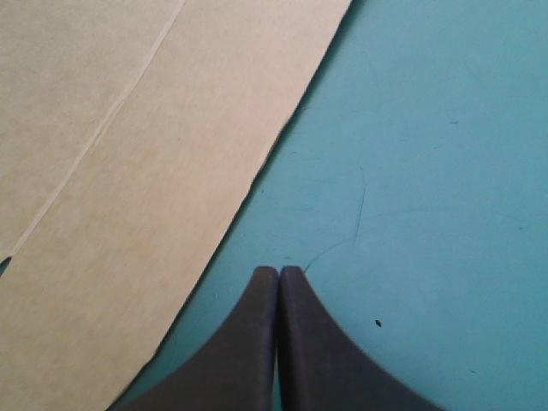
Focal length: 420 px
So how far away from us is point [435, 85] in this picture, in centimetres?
24.4 centimetres
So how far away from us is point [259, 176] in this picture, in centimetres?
23.1 centimetres
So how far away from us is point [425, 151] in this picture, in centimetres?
22.9 centimetres
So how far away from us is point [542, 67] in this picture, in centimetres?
24.2 centimetres
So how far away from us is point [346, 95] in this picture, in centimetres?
24.5 centimetres
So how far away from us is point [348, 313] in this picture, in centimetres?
20.1 centimetres
